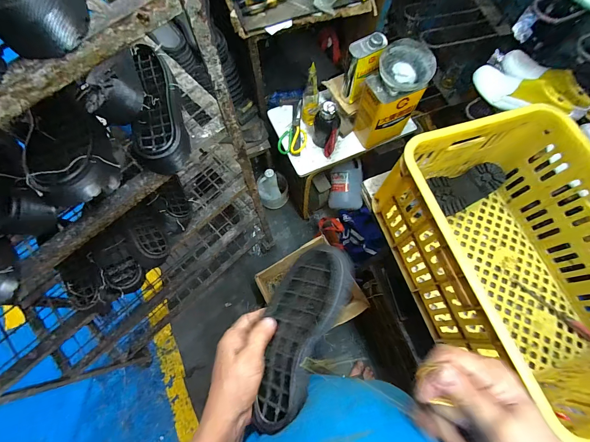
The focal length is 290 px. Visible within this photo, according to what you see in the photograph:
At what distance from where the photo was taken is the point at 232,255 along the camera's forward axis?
1.188 metres

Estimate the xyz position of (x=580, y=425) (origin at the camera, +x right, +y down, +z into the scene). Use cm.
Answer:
(38.8, 27.9, 39.4)

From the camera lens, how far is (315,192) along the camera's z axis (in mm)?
1255

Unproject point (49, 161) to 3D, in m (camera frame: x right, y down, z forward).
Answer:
(-0.338, -0.082, 0.399)

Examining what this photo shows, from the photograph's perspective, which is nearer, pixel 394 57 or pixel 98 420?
pixel 394 57

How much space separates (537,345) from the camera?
607 mm

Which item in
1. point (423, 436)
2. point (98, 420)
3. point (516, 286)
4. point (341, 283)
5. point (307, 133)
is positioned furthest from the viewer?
point (98, 420)

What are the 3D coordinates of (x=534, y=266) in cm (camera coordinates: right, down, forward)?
(55.7, 10.7, 67.4)

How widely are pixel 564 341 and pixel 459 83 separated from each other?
1019mm

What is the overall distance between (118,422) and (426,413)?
140.2 centimetres

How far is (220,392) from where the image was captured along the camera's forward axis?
1.150 feet

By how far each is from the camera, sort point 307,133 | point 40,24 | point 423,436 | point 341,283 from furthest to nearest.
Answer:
1. point 307,133
2. point 341,283
3. point 423,436
4. point 40,24

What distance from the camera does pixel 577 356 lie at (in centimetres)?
58.8

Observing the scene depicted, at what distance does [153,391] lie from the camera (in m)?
1.227

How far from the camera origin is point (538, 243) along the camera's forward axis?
0.686 m

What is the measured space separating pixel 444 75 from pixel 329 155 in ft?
2.291

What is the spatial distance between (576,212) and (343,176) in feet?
2.453

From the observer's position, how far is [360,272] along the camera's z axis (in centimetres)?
114.0

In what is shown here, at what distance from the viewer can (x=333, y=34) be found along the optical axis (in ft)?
3.801

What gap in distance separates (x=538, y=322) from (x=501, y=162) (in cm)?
38.4

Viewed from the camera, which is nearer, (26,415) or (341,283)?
(341,283)

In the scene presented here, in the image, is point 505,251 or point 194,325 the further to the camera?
point 194,325

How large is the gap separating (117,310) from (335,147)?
34.49 inches
